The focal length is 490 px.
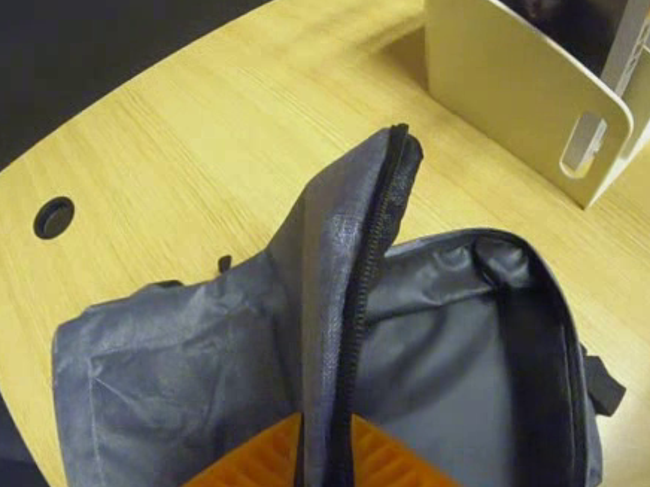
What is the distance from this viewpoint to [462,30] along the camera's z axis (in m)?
0.365

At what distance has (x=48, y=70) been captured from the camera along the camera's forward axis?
44.1 cm

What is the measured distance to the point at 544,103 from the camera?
0.350 meters

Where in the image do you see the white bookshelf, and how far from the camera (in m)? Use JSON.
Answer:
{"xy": [544, 73], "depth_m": 0.324}

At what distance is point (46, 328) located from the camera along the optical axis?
38.3 centimetres

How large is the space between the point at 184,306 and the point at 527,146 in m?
0.341

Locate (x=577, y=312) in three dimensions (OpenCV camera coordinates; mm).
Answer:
(207, 65, 348)

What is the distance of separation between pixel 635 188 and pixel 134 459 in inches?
20.33

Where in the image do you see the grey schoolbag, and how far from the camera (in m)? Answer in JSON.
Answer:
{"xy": [321, 356], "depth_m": 0.131}

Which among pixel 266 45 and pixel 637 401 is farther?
pixel 266 45

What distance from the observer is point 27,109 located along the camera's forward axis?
461 mm

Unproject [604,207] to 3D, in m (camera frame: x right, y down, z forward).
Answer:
(0.264, -0.036, 0.394)

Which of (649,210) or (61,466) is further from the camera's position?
(649,210)

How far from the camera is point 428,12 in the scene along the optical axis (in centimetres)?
38.4

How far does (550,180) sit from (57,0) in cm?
54.2

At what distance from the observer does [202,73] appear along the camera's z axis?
0.535 m

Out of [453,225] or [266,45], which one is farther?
[266,45]

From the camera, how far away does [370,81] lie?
1.640ft

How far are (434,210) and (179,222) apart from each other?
23.2cm

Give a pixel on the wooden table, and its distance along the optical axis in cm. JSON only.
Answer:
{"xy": [202, 118], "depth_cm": 49.3}
